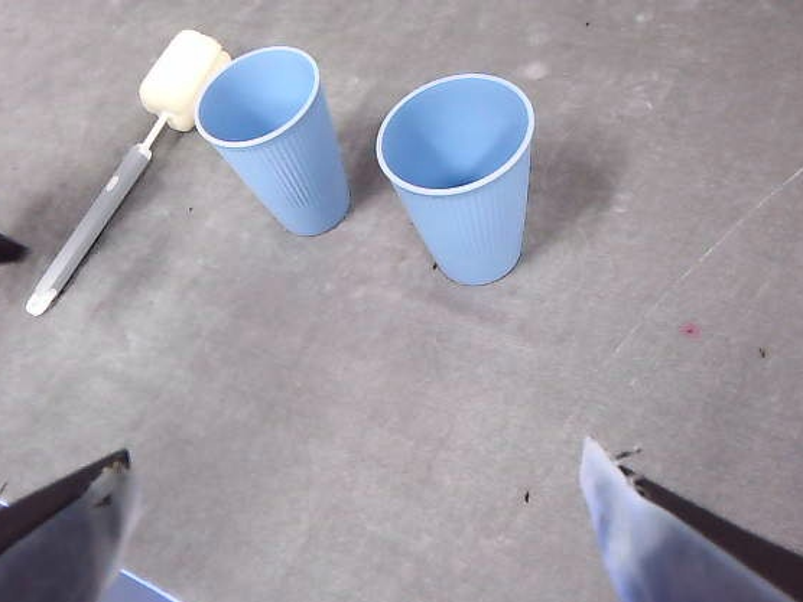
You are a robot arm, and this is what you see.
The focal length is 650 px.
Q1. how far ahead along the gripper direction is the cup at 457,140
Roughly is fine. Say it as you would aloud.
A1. Two hundred ninety millimetres.

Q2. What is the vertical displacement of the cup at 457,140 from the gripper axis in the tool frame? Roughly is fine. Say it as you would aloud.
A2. Up forty-five millimetres.

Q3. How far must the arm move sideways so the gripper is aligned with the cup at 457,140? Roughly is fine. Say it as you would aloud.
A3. Right fifty-five millimetres.

